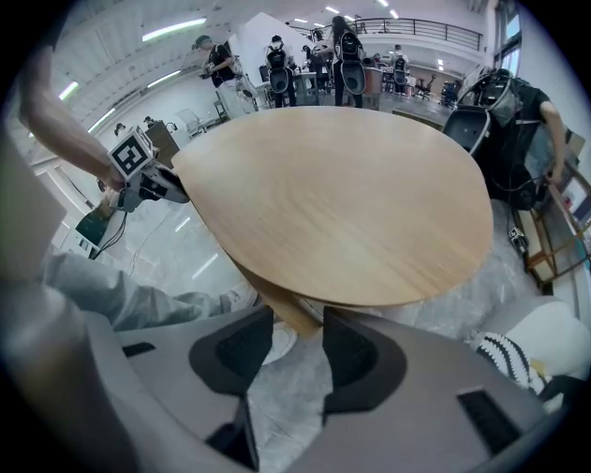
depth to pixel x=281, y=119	328 millimetres
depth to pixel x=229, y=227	115 millimetres
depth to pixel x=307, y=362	362 millimetres
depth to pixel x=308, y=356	374 millimetres
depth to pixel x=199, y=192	165 millimetres
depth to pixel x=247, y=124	397 millimetres
